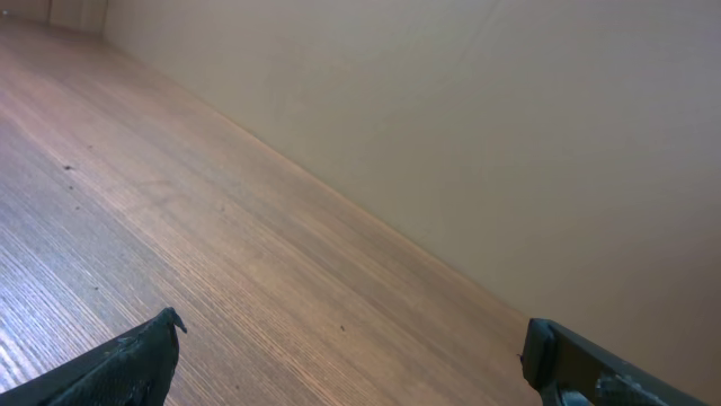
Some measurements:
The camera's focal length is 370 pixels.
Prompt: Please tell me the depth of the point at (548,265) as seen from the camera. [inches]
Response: About 22.4 inches from the camera.

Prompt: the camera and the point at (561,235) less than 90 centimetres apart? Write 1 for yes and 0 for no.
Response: 1

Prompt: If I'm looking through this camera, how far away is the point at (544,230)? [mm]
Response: That's 562 millimetres.

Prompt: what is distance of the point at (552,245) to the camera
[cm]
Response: It's about 56.1 centimetres away.

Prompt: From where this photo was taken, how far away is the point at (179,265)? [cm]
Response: Close to 35.7 centimetres.

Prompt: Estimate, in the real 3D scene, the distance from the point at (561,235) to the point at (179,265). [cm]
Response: ~52.4 centimetres

